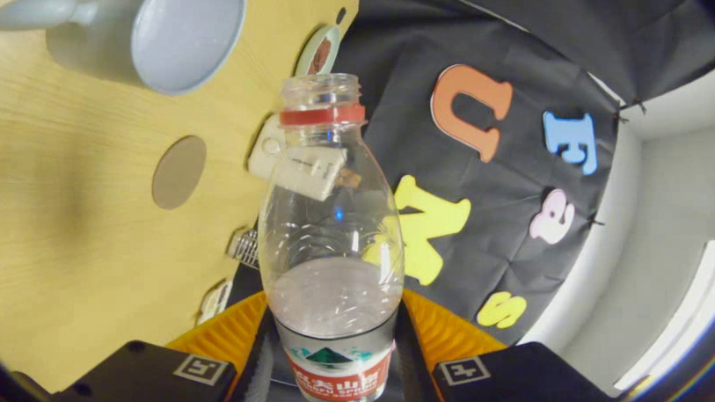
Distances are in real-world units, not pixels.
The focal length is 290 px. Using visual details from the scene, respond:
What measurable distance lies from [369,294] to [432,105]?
907mm

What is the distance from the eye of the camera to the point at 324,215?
103 mm

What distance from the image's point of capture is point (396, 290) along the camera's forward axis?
0.117 metres

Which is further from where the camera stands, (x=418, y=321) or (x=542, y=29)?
(x=542, y=29)

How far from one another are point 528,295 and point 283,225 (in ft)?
4.495

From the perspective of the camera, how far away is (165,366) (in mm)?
61

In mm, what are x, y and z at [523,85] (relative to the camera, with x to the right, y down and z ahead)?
(685, -512, 936)

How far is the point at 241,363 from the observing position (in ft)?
0.264

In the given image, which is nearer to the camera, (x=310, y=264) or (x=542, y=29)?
(x=310, y=264)

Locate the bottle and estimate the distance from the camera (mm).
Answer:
[331,241], 104 mm

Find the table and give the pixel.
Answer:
(28,224)

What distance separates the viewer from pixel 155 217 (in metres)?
0.313

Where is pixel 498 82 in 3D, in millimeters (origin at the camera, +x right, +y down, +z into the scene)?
(545, -500, 913)

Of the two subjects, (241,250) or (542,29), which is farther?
(542,29)

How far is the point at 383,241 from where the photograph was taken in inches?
4.32

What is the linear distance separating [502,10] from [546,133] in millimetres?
590

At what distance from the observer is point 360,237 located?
105 millimetres

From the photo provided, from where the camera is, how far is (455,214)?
953 mm

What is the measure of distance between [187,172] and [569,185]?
1.380 meters
